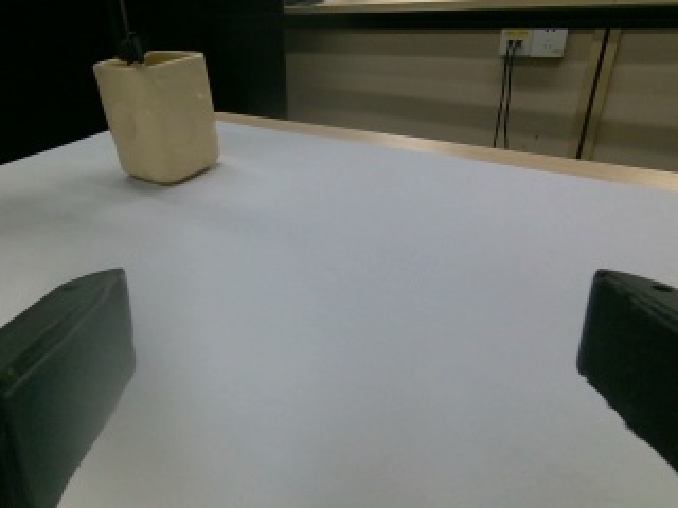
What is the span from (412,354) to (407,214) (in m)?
0.150

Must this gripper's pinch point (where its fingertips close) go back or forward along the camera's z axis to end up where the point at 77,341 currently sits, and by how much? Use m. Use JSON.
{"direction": "back", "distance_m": 0.044}

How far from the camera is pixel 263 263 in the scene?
307 millimetres

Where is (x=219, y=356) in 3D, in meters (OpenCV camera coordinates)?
(-0.062, 0.053, 0.233)

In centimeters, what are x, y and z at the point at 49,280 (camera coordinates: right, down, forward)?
(-19.6, 1.8, 29.9)

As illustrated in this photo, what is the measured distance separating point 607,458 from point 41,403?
0.640 ft

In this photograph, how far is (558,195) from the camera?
373mm

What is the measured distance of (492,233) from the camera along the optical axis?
1.079 ft

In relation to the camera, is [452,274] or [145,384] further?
[452,274]

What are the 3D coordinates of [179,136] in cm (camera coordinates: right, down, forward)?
(-14.7, -10.8, 41.3)

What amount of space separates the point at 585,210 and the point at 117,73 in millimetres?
391

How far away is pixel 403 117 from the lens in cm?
161.4

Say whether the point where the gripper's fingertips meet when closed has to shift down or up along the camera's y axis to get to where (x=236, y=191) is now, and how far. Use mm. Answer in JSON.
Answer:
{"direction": "up", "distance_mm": 65}

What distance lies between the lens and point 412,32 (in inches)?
57.88

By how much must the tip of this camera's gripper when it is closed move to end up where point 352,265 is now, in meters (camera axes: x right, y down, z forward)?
(0.006, -0.001, 0.188)

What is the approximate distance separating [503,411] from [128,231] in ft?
0.968

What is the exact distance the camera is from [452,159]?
450 millimetres

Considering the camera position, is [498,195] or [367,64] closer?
[498,195]

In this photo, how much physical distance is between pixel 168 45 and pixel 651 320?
1.196 meters

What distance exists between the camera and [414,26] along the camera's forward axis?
1.127 m

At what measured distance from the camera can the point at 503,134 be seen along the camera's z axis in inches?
58.12

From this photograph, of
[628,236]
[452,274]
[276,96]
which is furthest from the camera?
[276,96]

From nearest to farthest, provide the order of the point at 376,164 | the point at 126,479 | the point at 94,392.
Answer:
1. the point at 94,392
2. the point at 126,479
3. the point at 376,164

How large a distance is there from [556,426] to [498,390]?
2.6cm

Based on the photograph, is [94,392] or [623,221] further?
[623,221]

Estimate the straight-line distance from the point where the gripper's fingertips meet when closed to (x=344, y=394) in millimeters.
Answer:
113

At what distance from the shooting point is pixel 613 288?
85mm
